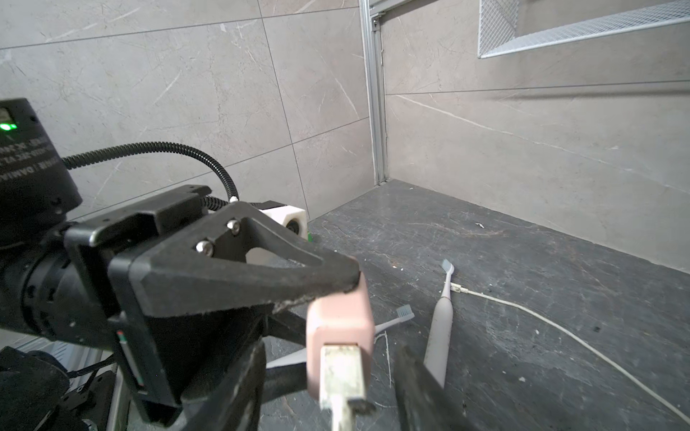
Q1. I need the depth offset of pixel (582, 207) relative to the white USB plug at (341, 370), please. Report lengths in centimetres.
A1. Looks like 33 cm.

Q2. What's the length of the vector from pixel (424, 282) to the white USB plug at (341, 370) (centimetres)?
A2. About 35 cm.

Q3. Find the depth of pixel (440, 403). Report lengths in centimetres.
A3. About 6 cm from the camera.

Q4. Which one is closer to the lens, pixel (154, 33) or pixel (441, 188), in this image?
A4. Pixel (154, 33), I think.

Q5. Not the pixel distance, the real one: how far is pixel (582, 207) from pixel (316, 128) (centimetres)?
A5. Approximately 57 cm.

